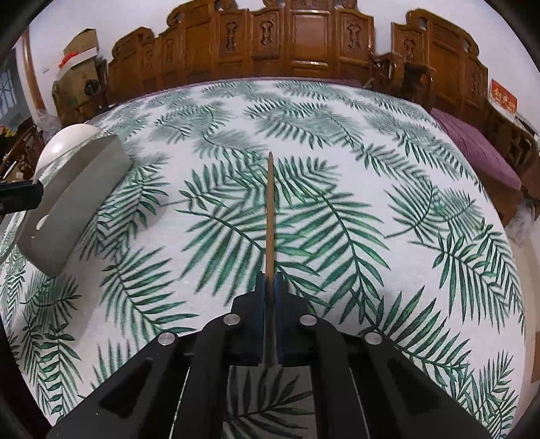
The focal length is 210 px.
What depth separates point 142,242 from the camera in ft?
0.538

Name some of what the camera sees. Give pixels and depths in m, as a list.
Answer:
- brown chopstick (269,209): 0.174 m

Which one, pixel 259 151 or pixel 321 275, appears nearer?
pixel 321 275

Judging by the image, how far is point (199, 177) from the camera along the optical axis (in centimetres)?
21.6

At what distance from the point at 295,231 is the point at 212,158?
0.143m

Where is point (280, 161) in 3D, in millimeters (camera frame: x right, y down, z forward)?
(11, -63, 224)

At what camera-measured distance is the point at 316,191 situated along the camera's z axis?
191mm

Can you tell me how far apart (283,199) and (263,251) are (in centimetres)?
5.5

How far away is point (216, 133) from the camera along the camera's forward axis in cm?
28.4

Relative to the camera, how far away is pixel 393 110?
0.352 metres

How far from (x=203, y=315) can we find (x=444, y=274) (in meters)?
0.190

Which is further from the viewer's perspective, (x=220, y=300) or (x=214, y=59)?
(x=214, y=59)

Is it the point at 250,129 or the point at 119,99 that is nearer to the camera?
the point at 250,129

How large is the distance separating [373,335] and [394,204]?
0.491 feet

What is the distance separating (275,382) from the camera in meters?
0.094

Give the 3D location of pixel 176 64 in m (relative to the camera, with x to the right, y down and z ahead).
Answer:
(-0.637, -1.079, 1.042)

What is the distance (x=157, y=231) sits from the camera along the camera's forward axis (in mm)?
171

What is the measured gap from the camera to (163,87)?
1.161m
